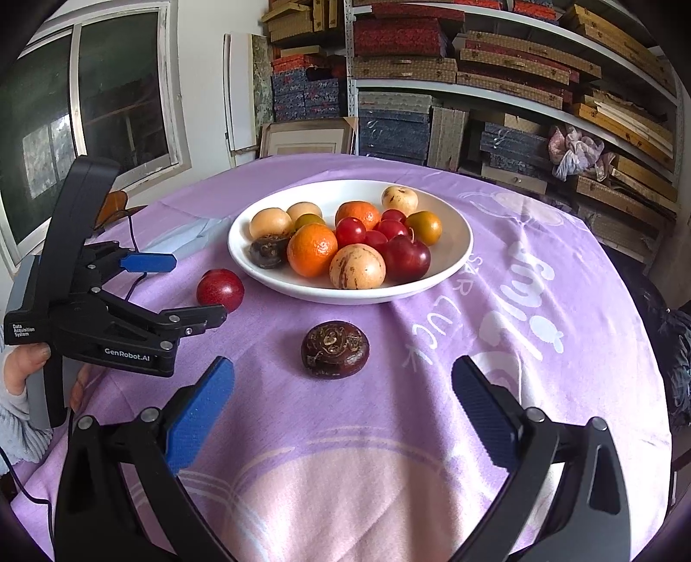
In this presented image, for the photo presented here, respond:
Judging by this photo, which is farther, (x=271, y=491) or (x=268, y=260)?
(x=268, y=260)

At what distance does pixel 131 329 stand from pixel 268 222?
17.8 cm

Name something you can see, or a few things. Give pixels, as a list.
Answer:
- dark water chestnut [335,349]

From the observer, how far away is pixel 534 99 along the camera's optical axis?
2.364 feet

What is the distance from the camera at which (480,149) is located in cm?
105.2

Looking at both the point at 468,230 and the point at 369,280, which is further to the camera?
the point at 468,230

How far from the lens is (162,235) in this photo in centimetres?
35.3

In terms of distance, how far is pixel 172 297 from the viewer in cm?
23.1

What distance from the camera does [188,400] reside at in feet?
0.234

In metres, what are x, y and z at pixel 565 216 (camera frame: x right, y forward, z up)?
(0.468, 0.400, 0.144)

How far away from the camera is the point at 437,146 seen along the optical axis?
1159mm

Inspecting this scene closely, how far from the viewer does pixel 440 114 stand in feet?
3.447

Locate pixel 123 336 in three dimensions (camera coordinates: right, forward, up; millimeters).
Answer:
(-119, 105, -28)

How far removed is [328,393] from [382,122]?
4.644 ft

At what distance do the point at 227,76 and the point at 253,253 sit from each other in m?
1.608

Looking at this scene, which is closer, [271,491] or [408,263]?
[271,491]

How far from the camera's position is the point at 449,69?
84.9 centimetres

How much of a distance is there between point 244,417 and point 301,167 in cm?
59.2
